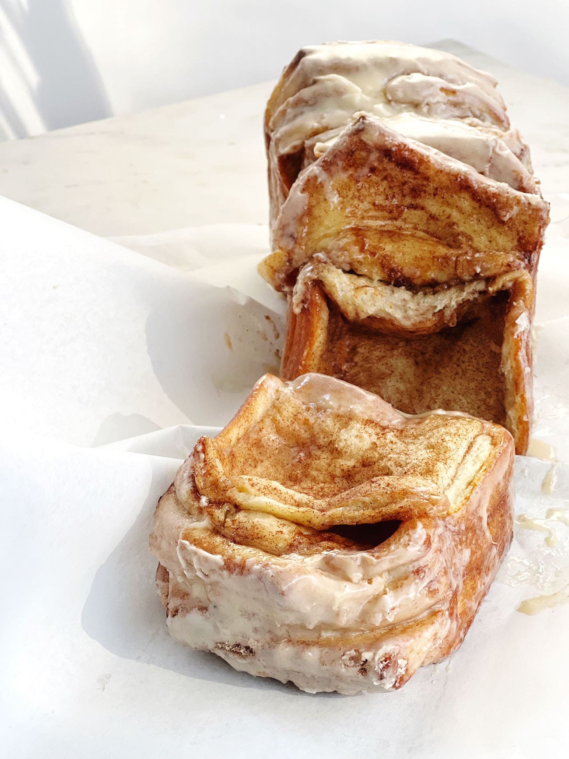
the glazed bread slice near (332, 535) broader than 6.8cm yes
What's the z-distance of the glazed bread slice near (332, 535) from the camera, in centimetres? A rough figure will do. 48cm
